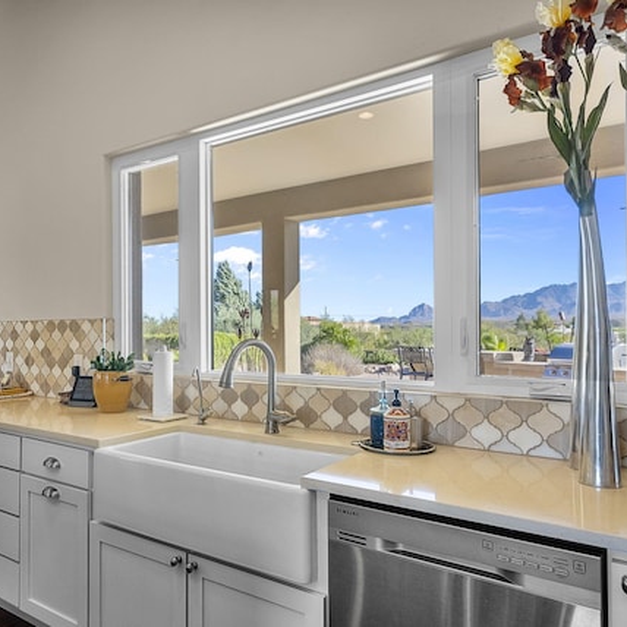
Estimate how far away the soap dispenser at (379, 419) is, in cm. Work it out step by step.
Edges: (382, 380), (374, 447)
Real size ≈ 21.4 cm
Apparent size = √((382 − 374)² + (447 − 380)²) = 67 px
Focal length ≈ 580 px
Distance = focal length × real size ÷ apparent size = 580 × 21.4 ÷ 67 = 185.3 cm
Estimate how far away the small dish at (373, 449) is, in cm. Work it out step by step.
Edges: (351, 444), (436, 449)
Real size ≈ 25.8 cm
Apparent size = √((436 − 351)² + (449 − 444)²) = 85 px
Distance = focal length × real size ÷ apparent size = 580 × 25.8 ÷ 85 = 176.0 cm
